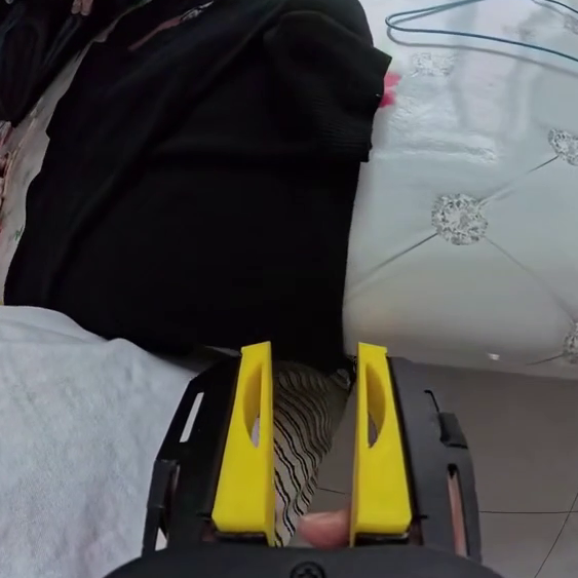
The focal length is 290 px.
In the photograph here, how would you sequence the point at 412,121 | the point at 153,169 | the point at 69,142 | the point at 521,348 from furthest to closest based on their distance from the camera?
the point at 69,142
the point at 153,169
the point at 412,121
the point at 521,348

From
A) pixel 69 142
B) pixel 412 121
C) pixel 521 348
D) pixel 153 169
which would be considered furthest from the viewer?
pixel 69 142

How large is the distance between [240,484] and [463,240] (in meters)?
0.181

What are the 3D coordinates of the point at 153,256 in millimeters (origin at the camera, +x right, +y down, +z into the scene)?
(-121, -33, 246)

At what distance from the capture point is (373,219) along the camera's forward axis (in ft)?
0.615

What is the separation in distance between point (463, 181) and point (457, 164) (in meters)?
0.014

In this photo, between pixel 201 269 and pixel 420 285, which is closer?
pixel 420 285

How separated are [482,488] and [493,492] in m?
0.052

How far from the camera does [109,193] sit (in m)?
0.279

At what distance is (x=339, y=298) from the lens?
19.5 centimetres

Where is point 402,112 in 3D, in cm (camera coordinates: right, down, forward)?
(8.4, -13.9, 19.4)

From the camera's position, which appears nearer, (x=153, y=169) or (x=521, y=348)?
(x=521, y=348)

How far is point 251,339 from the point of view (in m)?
0.227

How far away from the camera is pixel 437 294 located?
16.9 centimetres

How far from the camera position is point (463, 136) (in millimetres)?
175

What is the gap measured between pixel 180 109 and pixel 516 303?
0.325 metres

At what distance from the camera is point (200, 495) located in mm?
55

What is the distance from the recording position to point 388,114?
19.7 centimetres

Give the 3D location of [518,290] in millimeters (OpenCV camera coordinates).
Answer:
(145, -7, 150)

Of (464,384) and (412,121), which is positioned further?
(464,384)

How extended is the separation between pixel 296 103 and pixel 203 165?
0.091m

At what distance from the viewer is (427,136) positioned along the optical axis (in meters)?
0.184

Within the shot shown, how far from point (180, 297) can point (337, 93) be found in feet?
0.680
